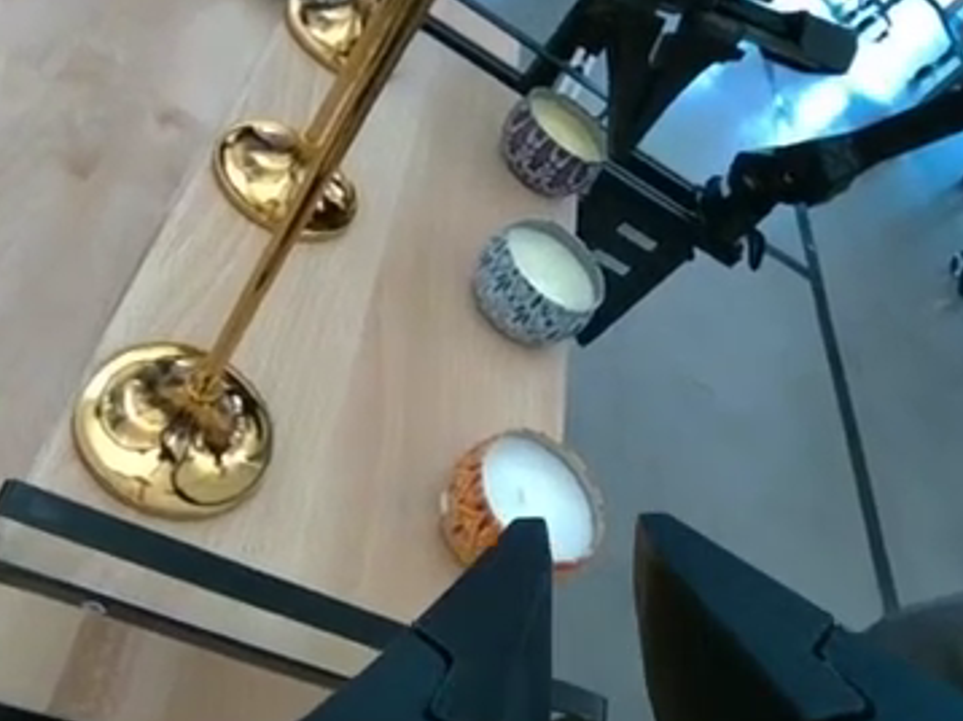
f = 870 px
Is the cup at 555,138 more than 3 centimeters in width? yes
I need to know which of the pale candle at 555,273 and the cup at 555,138 is farther from the camera. Tell me briefly. The cup is further.
